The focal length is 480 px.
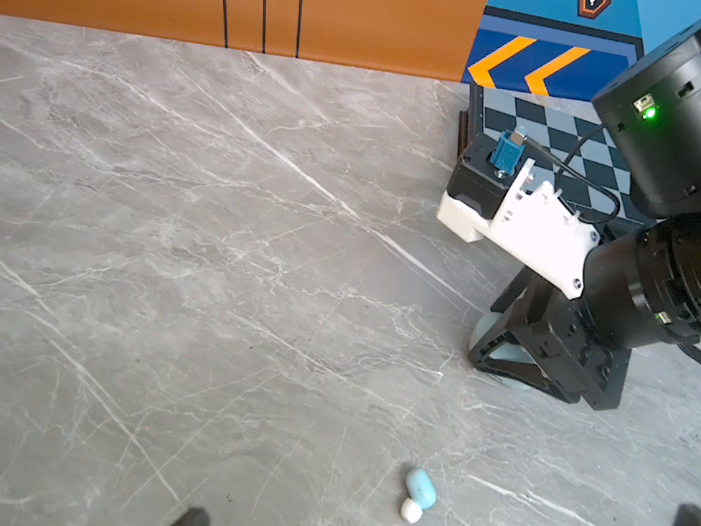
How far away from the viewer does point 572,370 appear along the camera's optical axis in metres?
0.25

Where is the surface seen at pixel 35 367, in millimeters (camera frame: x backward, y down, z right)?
(-311, 55, -171)

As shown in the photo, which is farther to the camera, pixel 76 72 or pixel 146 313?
pixel 76 72

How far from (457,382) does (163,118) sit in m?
0.32

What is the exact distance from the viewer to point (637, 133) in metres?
0.18

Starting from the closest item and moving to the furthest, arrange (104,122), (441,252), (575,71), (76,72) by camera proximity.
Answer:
(441,252), (104,122), (76,72), (575,71)

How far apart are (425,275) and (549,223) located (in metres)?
0.15

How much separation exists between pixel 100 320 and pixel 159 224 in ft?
0.26

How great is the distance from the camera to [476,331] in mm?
342

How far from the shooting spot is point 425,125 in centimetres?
50.8

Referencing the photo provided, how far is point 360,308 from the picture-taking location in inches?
14.24

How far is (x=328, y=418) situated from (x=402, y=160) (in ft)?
0.82

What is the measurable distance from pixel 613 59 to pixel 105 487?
0.68m

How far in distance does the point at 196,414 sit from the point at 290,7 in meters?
0.40

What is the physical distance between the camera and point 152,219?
38.3 cm

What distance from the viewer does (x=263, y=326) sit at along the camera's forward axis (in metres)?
0.34

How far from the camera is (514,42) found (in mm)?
569

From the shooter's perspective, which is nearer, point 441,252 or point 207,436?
point 207,436

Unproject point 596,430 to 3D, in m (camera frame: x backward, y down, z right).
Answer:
(-0.325, 0.115, 0.180)

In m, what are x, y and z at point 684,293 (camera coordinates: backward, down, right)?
(-0.203, 0.013, 0.158)

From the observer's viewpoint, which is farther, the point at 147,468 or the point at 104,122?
the point at 104,122

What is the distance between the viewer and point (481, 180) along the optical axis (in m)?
0.25

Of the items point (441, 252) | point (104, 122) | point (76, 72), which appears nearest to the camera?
point (441, 252)
